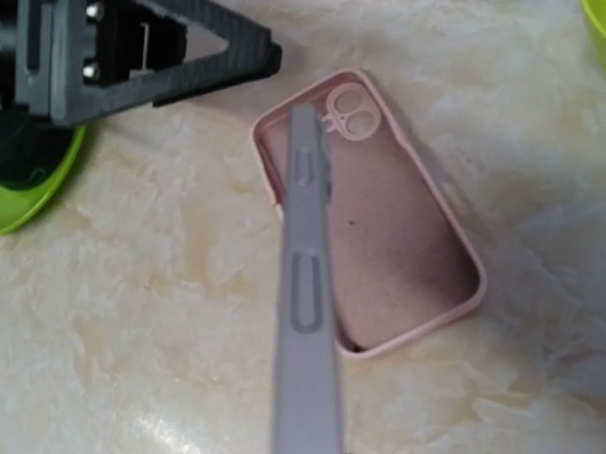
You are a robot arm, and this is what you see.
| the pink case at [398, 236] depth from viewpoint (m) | 0.233 |
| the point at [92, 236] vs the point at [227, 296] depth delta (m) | 0.052 |
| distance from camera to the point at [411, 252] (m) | 0.228 |
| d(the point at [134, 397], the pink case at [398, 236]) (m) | 0.168 |
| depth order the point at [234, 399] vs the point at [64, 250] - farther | point at [64, 250] |
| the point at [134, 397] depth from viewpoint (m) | 0.253 |
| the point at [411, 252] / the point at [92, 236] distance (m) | 0.207 |
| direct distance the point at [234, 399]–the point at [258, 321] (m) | 0.042 |
